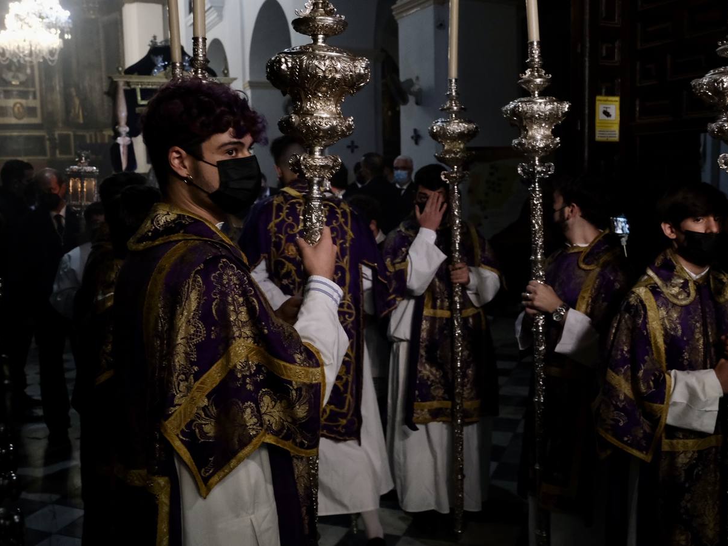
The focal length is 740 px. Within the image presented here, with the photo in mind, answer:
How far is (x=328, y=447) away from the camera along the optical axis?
11.2ft

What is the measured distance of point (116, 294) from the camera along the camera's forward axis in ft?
5.87

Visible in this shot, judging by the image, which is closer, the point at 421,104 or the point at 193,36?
the point at 193,36

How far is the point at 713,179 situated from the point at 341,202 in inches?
95.1

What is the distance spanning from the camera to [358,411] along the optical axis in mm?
3430

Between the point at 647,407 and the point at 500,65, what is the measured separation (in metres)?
7.24

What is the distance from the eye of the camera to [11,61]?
73.0 ft

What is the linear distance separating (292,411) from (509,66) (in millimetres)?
8124

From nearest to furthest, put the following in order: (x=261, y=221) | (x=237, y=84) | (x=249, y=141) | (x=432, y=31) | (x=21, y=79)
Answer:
(x=249, y=141), (x=261, y=221), (x=432, y=31), (x=237, y=84), (x=21, y=79)

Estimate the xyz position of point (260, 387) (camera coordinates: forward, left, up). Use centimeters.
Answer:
(164, 23, -25)

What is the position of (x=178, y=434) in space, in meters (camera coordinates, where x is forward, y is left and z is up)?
(1.57, 0.39, -0.34)

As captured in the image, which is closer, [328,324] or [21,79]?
[328,324]

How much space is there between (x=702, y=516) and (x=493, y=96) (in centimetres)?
719

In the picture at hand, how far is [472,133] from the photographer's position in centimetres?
318

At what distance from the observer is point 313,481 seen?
6.15 ft

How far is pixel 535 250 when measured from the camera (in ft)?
8.75

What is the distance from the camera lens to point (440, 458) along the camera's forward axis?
3806mm

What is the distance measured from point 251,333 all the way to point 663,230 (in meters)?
1.59

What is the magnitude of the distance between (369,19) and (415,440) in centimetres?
816

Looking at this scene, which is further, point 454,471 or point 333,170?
point 454,471

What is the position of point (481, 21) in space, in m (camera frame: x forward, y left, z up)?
(8.77, -1.40, 2.99)

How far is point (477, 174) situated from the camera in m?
9.11

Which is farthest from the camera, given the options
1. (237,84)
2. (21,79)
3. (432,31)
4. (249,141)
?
(21,79)
